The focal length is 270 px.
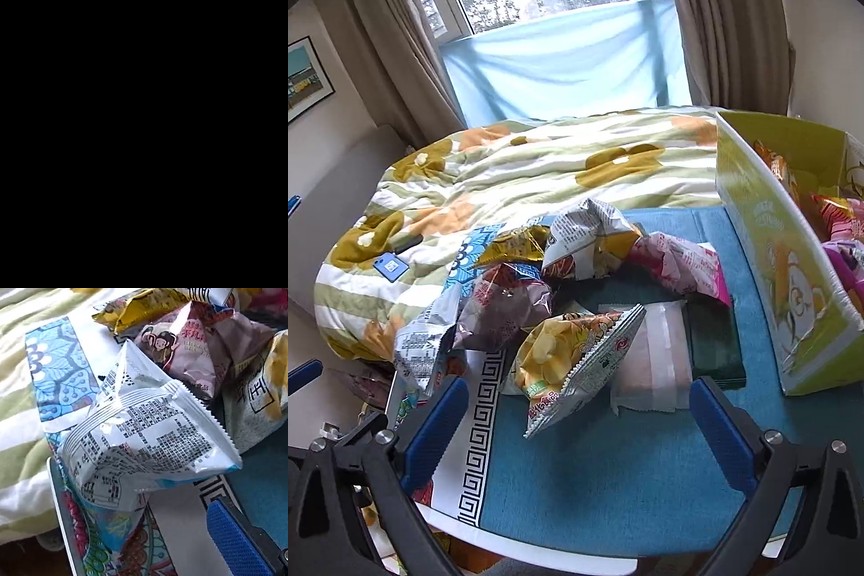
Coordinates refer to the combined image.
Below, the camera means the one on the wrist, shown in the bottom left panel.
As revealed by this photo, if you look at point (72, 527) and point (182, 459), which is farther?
point (72, 527)

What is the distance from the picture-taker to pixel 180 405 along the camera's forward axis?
153 millimetres

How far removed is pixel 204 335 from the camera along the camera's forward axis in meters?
0.18

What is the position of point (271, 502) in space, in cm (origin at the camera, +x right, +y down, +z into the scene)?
(10.0, 5.4, 19.0)

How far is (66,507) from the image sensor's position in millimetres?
178

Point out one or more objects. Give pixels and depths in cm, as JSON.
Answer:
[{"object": "silver-white bag", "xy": [137, 441], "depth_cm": 14.0}, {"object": "pink monkey bag", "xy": [185, 348], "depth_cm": 17.7}]

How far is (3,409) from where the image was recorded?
1.650 feet

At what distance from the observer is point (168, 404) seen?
0.502 ft

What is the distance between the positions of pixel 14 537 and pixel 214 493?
0.43m

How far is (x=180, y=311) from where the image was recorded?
7.46 inches

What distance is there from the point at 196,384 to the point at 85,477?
88 millimetres

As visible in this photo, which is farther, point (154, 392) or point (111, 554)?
point (111, 554)

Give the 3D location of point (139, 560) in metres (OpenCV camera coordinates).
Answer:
(0.000, 0.091, 0.179)

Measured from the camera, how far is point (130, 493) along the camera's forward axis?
156mm

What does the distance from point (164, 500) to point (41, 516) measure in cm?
33.7

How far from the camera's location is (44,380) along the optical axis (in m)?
0.27

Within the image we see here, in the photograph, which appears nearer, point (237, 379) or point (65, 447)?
point (65, 447)

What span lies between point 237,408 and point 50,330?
0.793 ft
